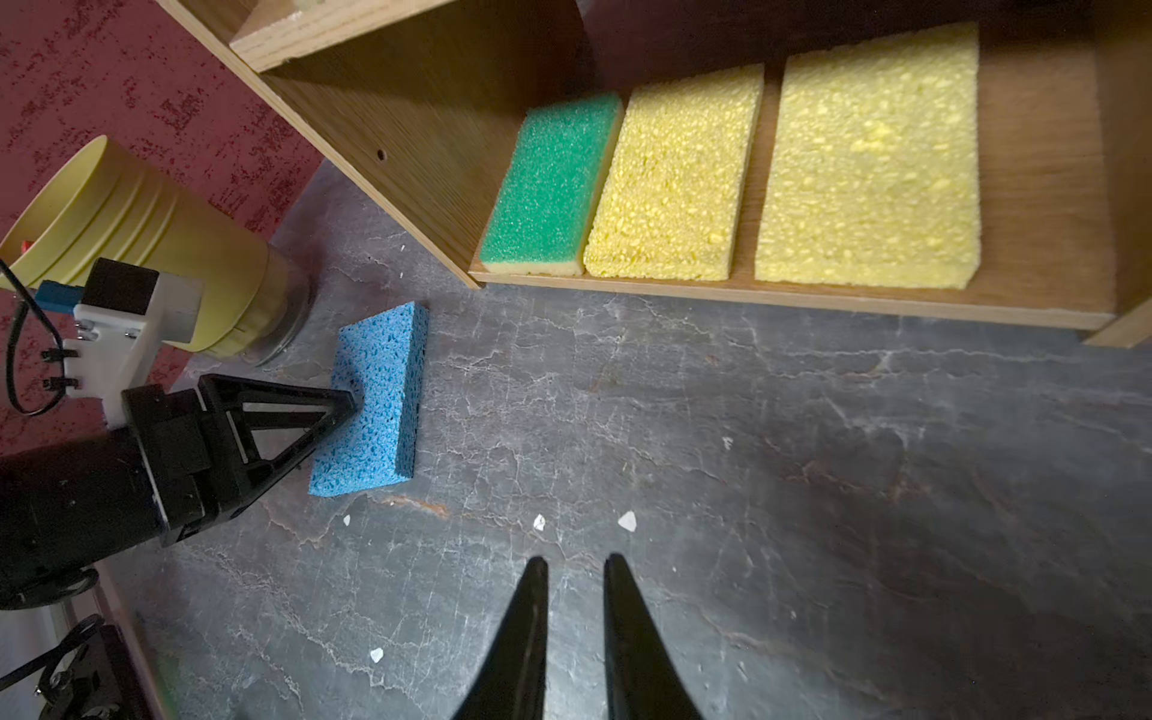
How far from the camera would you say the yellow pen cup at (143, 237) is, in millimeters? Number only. 277
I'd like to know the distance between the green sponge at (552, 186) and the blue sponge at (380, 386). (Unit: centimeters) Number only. 17.2
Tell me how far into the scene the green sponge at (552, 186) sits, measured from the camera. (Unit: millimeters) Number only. 248
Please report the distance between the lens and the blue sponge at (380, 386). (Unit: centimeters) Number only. 28.1
